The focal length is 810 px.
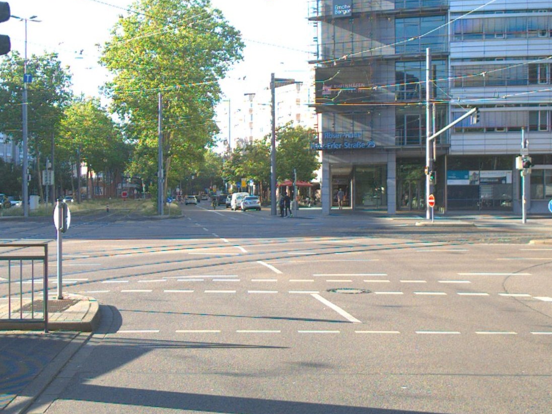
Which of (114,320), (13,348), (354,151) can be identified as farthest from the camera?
(354,151)

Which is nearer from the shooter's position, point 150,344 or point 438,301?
point 150,344

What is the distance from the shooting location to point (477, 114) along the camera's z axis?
197ft

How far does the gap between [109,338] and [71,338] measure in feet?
1.32

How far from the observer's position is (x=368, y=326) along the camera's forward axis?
9930 mm

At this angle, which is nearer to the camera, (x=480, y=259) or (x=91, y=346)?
(x=91, y=346)

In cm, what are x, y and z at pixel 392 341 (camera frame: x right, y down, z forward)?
(127, 141, 902)

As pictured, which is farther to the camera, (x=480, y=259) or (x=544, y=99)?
(x=544, y=99)

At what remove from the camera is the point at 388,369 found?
7498 millimetres

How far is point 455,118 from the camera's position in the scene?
60459mm

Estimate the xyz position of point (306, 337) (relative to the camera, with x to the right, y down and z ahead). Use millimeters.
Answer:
(339, 1370, 9059)

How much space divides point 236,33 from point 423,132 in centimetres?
2096

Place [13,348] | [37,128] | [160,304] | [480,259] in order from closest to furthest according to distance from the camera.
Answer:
[13,348] → [160,304] → [480,259] → [37,128]

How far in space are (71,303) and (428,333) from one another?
473 centimetres

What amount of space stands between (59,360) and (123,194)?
71.7 m

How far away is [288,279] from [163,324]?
5695 mm

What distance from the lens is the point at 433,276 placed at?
16103 mm

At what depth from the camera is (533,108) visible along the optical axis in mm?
59715

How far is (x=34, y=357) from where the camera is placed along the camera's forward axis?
774cm

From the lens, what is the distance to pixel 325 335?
925cm

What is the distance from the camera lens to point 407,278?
15.8 meters

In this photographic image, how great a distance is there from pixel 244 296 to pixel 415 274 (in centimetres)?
498

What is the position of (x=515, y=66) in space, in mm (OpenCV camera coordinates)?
(17441, -9752, 59852)
